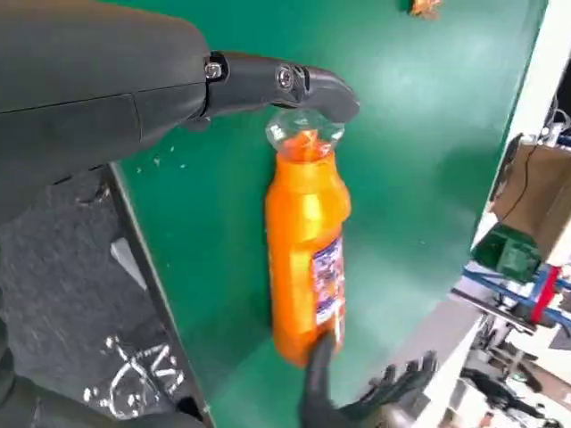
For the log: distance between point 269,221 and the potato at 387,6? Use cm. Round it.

potato not visible

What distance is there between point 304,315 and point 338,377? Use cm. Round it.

38 cm

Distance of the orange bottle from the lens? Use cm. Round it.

34 cm

